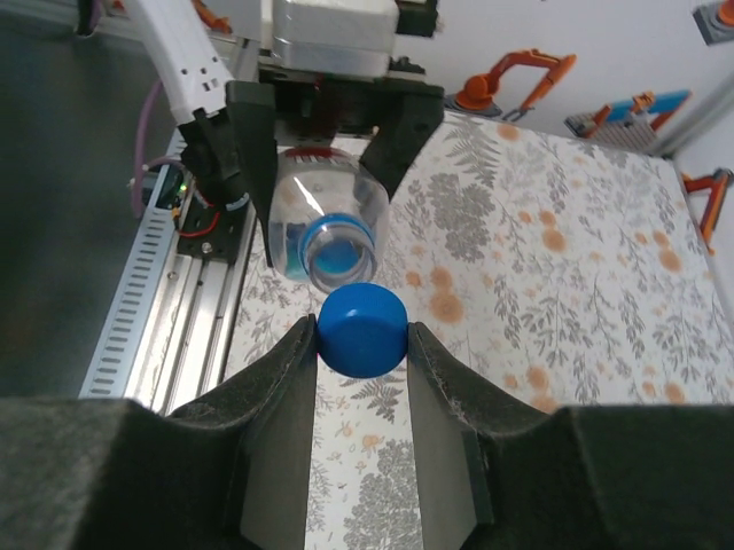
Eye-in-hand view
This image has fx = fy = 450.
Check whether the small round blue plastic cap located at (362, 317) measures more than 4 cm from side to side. no
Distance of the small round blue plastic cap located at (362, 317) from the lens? about 13.3 cm
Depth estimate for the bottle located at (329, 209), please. about 20.2 cm
